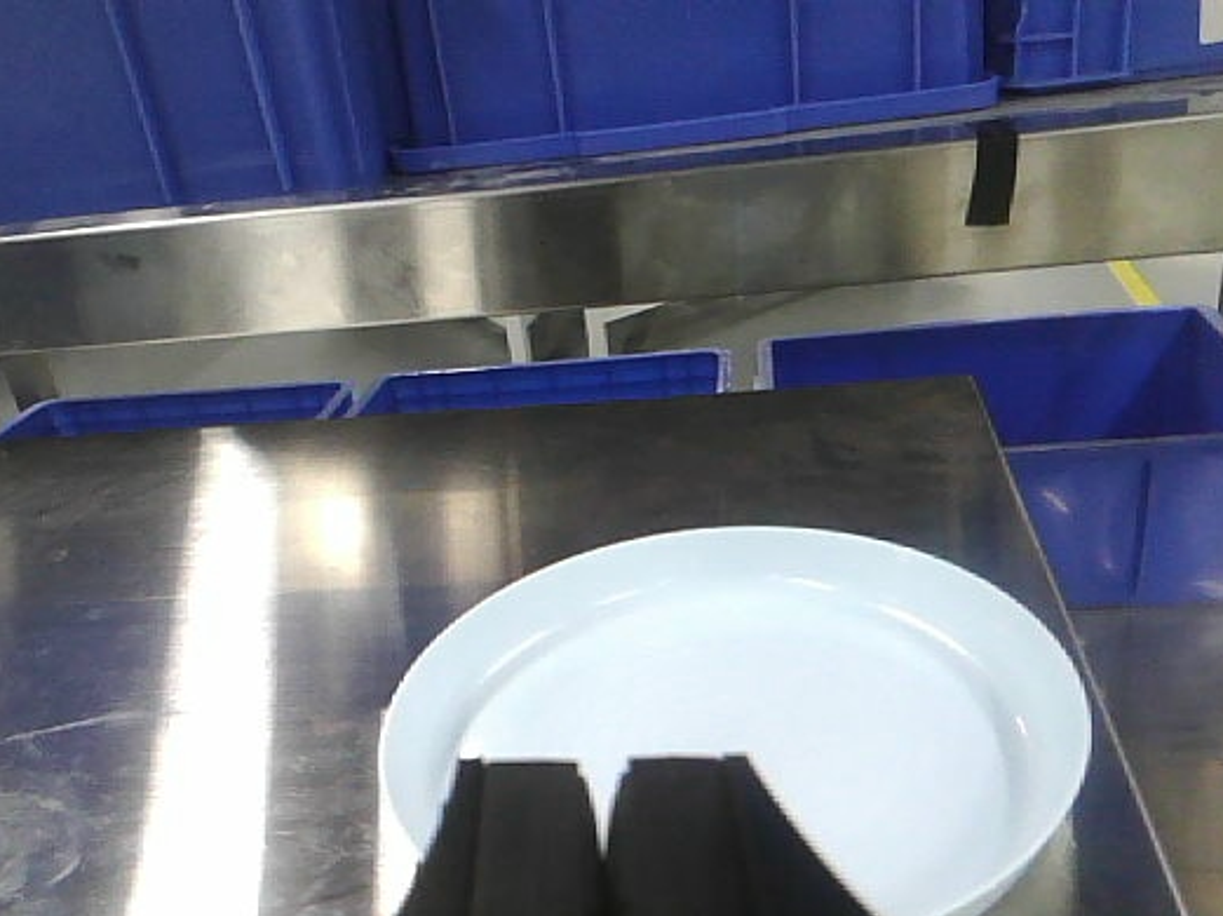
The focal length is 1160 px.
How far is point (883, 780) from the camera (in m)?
0.303
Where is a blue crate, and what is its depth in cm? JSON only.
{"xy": [1163, 445], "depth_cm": 99.8}
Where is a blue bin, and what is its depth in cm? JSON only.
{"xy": [515, 81], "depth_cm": 68.9}
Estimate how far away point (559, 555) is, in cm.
43.6
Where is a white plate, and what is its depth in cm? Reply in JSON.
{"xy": [911, 715], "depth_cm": 32.5}
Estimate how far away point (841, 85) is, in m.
0.665
